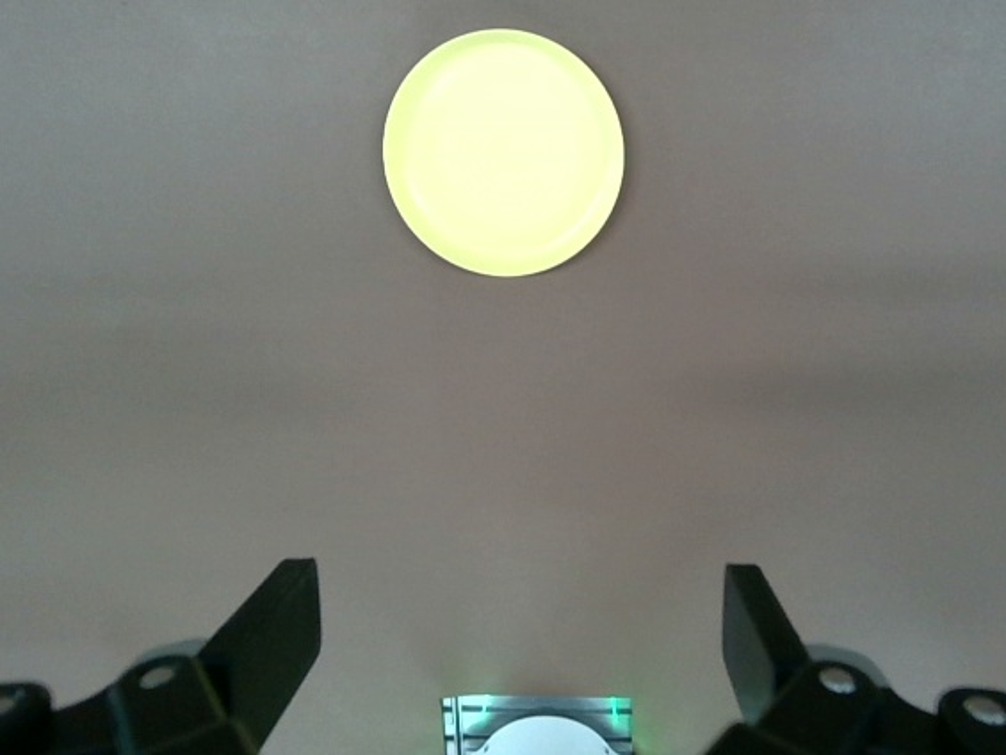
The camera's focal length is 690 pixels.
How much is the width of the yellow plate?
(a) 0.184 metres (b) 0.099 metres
a
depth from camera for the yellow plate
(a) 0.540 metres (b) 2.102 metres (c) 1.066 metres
a
